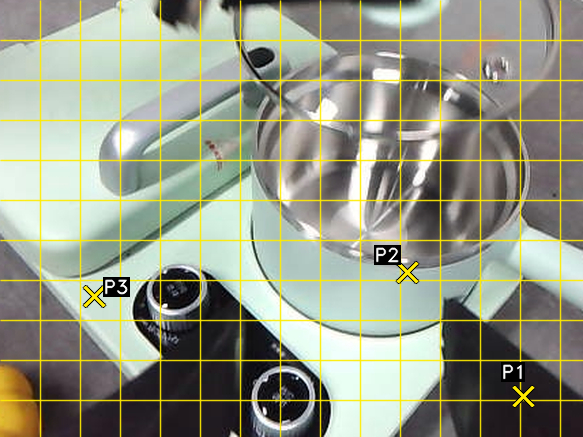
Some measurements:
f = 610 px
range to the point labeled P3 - 370 millimeters
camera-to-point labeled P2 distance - 303 millimeters
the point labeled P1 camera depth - 83 millimeters
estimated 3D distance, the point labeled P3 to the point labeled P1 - 321 millimeters
